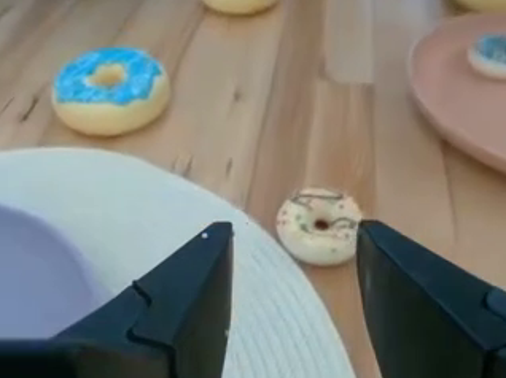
For someone opposite the camera, to bring the small donut at x=112, y=86 closer to the tan mini donut at x=320, y=213, should I say move it to your left or right?

Left.

If a marble started at the small donut at x=112, y=86 and rolled straight toward the left edge of the photo, would it cross the photo's centre line?

No.

Taking horizontal pixel position as a number rising toward the right, does the tan mini donut at x=320, y=213 score higher than the blue donut at x=77, y=89?

Yes.

After a left-right mirror of this image, would the blue donut at x=77, y=89 sit in the left or right half?

Right.

